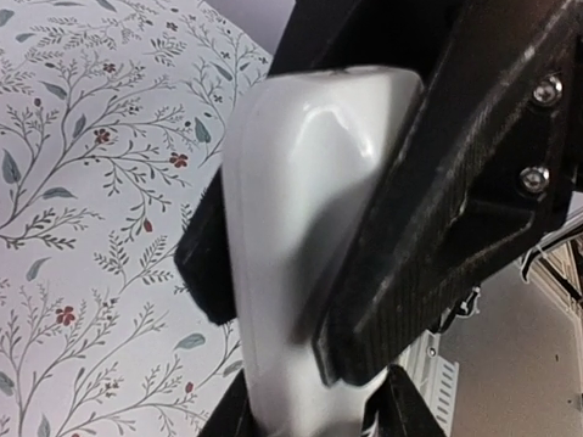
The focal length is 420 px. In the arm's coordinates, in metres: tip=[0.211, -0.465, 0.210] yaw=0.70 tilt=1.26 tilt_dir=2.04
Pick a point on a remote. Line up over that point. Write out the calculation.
Remote: pixel (300, 203)
Going straight down, the gripper lands at: (133, 432)
Error right in the picture ~ -0.040 m, ignoring height (the point only appears right of the landing spot because of the viewpoint)
Error up in the picture ~ 0.007 m
Picture right, in the arm's axes = (cos(yaw), sin(yaw)) = (cos(0.70), sin(0.70)) = (0.765, 0.644)
Picture up, in the arm's axes = (-sin(yaw), cos(yaw)) = (-0.644, 0.765)
Move = error right * picture right + error up * picture up = -0.040 * (0.765, 0.644) + 0.007 * (-0.644, 0.765) = (-0.035, -0.020) m
Goal = tip + move = (0.211, -0.465) + (-0.035, -0.020) = (0.176, -0.485) m
Distance to move = sqrt((-0.035)**2 + (-0.020)**2) = 0.040 m
Lined up to begin with (within 0.02 m)? 0.040 >= 0.02, so no
